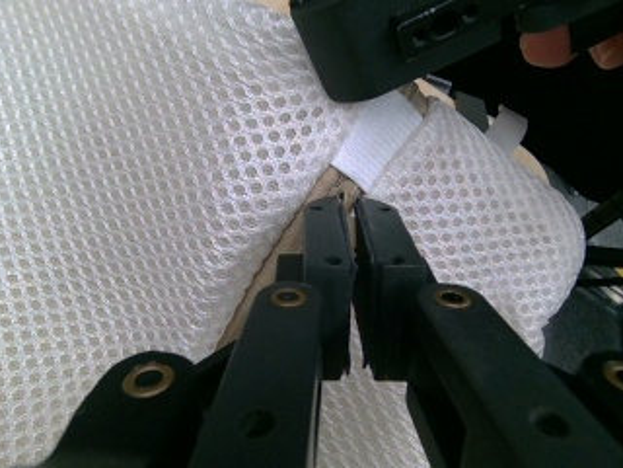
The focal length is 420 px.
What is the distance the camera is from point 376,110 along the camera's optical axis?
0.467 ft

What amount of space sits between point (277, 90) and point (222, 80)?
0.017 m

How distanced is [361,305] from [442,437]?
0.104 ft

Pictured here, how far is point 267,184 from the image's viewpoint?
0.431ft

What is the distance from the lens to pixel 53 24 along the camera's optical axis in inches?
5.85

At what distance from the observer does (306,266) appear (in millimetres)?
84

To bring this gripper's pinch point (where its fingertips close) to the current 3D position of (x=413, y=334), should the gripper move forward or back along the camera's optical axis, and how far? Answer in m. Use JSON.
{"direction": "back", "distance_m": 0.028}

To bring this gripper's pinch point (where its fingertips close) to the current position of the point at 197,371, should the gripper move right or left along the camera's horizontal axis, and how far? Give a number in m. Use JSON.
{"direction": "left", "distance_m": 0.025}

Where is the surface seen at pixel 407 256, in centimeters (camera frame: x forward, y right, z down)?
(8.5, 2.0, 0.5)

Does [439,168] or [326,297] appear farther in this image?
[439,168]

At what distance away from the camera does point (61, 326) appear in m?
0.137

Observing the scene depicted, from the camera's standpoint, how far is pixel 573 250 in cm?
13.8

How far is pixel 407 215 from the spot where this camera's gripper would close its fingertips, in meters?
0.035

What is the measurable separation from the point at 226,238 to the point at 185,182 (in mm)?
25

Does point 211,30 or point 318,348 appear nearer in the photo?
point 318,348

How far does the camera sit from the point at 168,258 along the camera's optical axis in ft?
0.472

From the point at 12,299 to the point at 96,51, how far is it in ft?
0.283

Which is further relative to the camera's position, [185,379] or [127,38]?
[127,38]

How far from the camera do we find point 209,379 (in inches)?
2.68

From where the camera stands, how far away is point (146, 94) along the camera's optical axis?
5.65 inches

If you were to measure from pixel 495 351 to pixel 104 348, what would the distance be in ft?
0.395

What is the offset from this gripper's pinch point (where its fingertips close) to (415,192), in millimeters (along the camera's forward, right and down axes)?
(25, 26, -9)

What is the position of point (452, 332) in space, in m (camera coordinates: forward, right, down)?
(0.065, 0.022, 0.015)

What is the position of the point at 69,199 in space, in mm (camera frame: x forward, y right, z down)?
(144, -82, -12)

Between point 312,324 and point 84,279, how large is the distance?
0.347 ft
